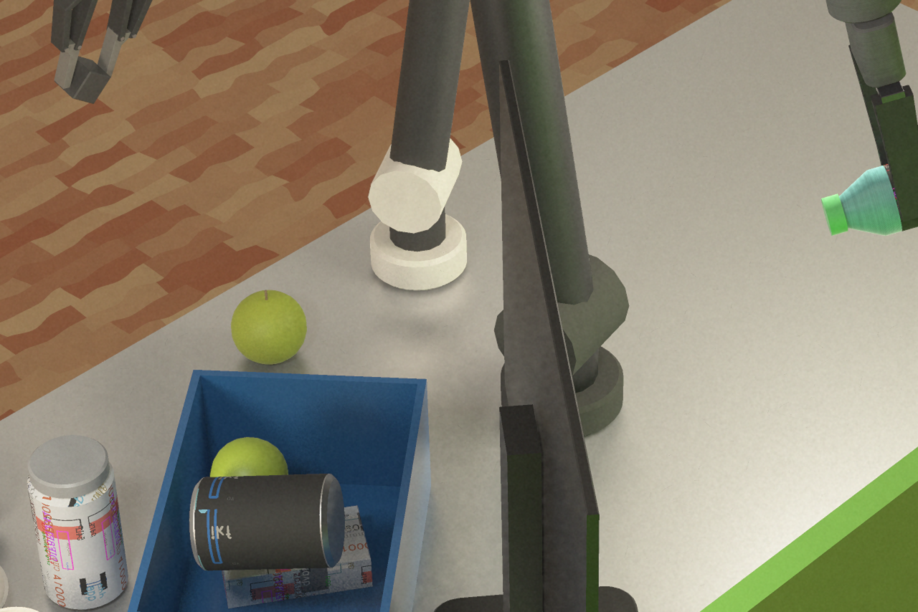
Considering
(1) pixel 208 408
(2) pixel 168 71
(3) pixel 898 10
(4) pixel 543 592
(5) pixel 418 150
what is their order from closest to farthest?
(4) pixel 543 592, (1) pixel 208 408, (5) pixel 418 150, (3) pixel 898 10, (2) pixel 168 71

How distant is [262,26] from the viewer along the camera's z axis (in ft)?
13.911

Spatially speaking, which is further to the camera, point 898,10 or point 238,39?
point 238,39

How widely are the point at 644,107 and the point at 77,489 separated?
0.897 metres

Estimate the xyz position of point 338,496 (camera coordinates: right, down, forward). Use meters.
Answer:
(-0.096, 0.151, 2.091)

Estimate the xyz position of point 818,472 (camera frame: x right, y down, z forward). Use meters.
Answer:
(0.314, 0.146, 2.308)

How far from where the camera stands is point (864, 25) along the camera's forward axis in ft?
6.308

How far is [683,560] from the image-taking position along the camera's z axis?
222.5cm

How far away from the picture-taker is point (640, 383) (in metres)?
2.411

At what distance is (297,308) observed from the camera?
2425 mm

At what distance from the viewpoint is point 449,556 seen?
2236 millimetres

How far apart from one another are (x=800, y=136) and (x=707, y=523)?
600mm

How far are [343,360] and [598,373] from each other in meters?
0.245

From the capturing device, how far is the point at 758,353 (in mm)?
2441

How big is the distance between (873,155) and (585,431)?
0.532 meters

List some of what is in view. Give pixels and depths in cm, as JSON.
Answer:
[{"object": "jar", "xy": [77, 522], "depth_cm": 212.9}, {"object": "bottle", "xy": [867, 206], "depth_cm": 202.3}]

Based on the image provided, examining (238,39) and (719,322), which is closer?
(719,322)

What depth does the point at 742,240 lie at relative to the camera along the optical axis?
8.464 feet
